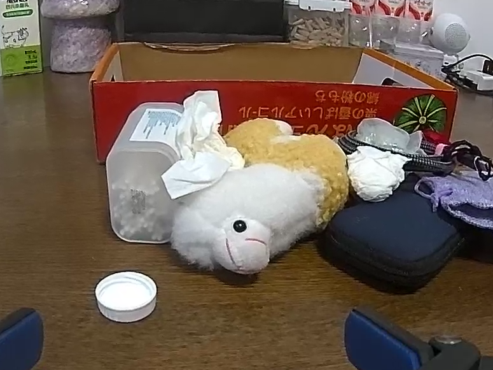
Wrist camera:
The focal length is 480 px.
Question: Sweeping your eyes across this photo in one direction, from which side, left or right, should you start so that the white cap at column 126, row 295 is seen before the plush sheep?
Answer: left

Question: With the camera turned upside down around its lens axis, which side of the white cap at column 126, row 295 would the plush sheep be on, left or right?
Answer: left

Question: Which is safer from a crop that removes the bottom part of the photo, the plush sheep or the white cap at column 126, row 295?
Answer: the plush sheep

